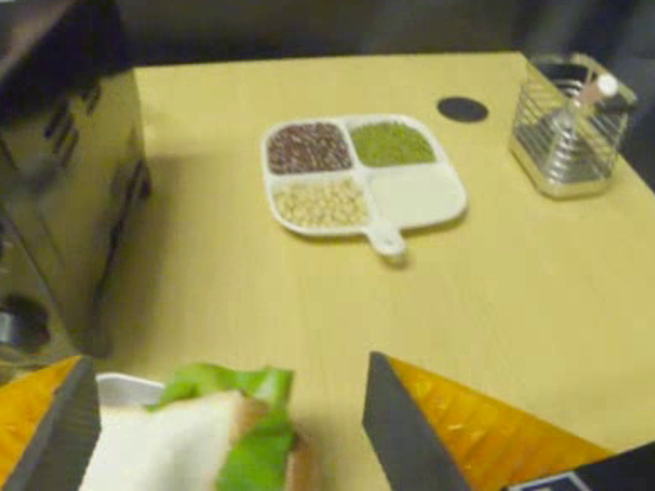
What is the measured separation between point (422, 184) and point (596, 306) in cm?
16.7

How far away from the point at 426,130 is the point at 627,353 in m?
0.266

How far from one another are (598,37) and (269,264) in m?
0.610

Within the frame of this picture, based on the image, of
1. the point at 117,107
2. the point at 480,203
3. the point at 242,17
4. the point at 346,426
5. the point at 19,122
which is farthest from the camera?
the point at 242,17

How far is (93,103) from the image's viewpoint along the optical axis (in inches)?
11.76

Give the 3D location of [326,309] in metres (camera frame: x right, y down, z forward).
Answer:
(0.000, 0.046, 0.343)

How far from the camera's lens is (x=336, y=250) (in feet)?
1.242

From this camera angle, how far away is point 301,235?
388 mm

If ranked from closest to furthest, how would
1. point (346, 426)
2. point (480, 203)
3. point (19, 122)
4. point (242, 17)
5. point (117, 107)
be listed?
point (19, 122) → point (346, 426) → point (117, 107) → point (480, 203) → point (242, 17)

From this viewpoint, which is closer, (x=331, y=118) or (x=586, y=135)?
(x=586, y=135)

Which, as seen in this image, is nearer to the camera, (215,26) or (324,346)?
(324,346)

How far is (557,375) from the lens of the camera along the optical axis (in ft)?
1.029

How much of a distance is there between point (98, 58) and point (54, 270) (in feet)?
0.528

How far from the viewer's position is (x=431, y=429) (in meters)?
0.112

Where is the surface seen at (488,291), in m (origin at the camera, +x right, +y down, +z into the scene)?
(0.107, 0.037, 0.358)

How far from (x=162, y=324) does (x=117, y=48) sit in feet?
0.718

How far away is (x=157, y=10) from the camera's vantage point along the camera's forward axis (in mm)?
579

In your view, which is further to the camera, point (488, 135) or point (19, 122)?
point (488, 135)

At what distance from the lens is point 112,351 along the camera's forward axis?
0.311m

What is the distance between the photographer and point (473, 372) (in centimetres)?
31.6

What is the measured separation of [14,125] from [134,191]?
0.599 feet

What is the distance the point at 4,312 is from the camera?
0.239m

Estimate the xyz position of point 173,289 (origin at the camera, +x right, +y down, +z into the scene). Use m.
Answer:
(-0.098, 0.035, 0.349)
